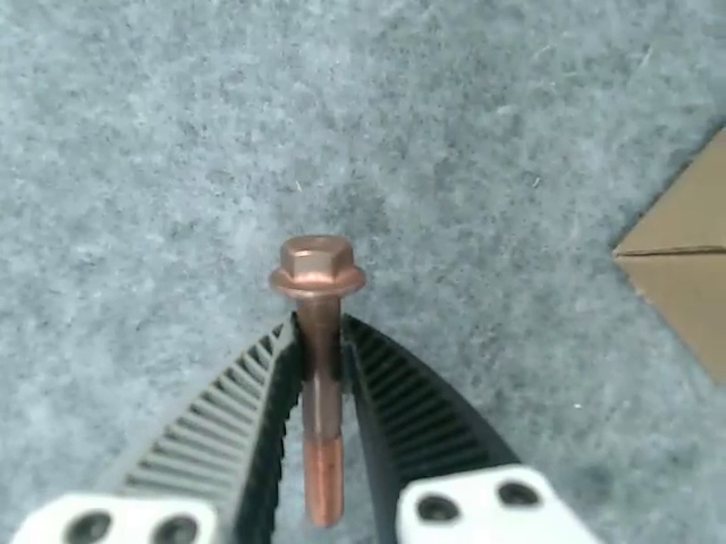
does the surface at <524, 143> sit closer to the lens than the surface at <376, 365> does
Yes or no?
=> no
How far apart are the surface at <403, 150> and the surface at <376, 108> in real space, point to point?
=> approx. 0.5 inches
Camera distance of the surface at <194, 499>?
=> approx. 3.0 inches
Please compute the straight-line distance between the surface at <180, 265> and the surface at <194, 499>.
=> approx. 2.8 inches
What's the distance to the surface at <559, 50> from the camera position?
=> approx. 5.6 inches
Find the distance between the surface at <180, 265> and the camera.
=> approx. 5.3 inches
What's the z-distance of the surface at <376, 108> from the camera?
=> approx. 5.4 inches
